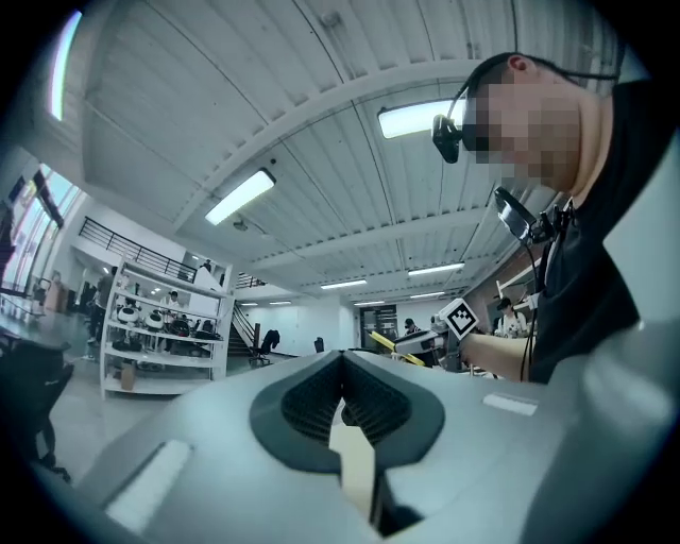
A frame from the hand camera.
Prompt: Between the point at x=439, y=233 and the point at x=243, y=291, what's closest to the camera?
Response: It looks like the point at x=439, y=233 is nearer.

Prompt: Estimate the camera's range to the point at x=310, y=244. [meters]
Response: 3.00 metres, roughly.

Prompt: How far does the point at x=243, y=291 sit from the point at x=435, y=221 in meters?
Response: approx 6.24 metres

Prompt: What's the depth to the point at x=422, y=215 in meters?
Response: Its depth is about 2.15 metres.

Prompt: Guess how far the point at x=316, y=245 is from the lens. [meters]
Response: It's roughly 2.93 metres from the lens.

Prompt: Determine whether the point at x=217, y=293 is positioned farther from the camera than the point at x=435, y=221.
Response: yes

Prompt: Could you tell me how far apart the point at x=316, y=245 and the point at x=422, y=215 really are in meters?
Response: Looks like 1.87 metres.

